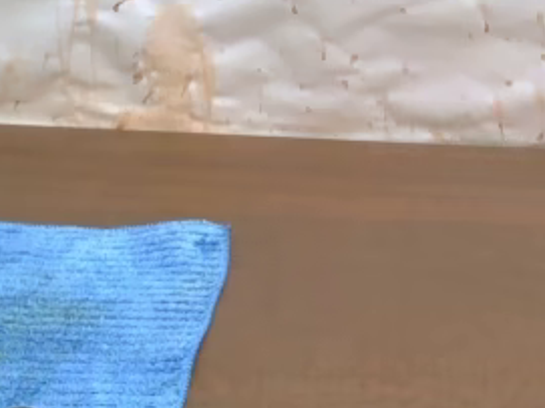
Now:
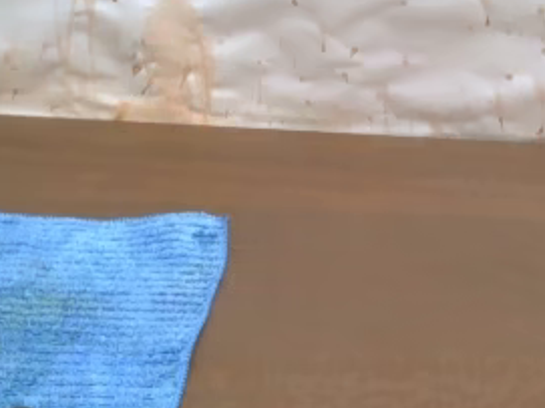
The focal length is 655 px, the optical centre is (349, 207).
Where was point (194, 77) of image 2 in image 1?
[195, 85]
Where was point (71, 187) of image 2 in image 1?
[73, 196]
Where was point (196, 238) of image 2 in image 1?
[197, 245]
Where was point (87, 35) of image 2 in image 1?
[89, 45]
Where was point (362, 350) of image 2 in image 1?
[364, 357]
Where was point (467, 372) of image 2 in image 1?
[469, 378]
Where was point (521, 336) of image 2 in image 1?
[523, 342]
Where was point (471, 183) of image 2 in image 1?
[472, 189]
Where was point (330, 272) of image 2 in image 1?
[332, 279]
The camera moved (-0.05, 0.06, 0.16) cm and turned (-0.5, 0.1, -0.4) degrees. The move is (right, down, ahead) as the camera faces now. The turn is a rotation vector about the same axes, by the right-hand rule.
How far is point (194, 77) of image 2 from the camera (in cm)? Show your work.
Same point in image 1: (195, 85)
Lens distortion: small
Without the rotation = (195, 85) rotated by (0.5, -0.1, 0.4) degrees = (194, 78)
Parallax in y = 78 - 77 = 1 px, too small to triangulate
Depth by eye: about 60.2 cm
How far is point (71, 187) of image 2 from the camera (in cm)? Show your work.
Same point in image 1: (73, 196)
Lens distortion: small
Without the rotation = (73, 196) rotated by (0.5, -0.1, 0.4) degrees = (72, 188)
Parallax in x = 72 - 71 = 1 px, too small to triangulate
Depth by eye: about 49.7 cm
